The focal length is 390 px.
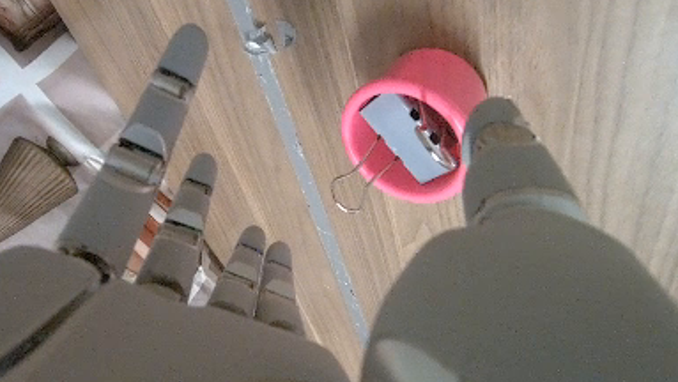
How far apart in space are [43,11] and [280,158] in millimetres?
297

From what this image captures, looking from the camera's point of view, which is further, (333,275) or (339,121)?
(333,275)

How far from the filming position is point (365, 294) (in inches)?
16.45

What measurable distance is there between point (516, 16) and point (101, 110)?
429 millimetres

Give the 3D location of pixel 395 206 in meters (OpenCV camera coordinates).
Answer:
(0.040, 0.011, 0.306)

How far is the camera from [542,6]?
18.2 cm

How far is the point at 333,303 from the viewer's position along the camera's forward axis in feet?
1.55

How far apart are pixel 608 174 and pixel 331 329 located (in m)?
0.39

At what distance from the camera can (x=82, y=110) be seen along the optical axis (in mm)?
411

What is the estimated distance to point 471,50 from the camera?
0.677 ft

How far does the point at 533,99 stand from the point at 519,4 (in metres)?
0.04

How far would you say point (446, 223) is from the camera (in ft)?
0.96

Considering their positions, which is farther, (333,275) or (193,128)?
(333,275)

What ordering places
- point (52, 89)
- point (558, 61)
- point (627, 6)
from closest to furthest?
point (627, 6) → point (558, 61) → point (52, 89)

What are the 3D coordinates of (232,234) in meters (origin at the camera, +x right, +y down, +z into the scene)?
(-0.142, 0.053, 0.503)

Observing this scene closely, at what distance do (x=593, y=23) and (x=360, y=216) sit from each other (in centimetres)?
19.6

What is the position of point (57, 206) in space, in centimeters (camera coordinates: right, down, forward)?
(-31.3, 1.5, 39.3)

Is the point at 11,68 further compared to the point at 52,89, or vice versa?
the point at 52,89

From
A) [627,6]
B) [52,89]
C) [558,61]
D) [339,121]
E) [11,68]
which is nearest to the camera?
[627,6]

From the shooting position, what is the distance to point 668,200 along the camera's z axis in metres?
0.21

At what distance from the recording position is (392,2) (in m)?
0.21

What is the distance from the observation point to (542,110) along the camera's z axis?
210mm

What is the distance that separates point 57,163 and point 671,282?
512mm
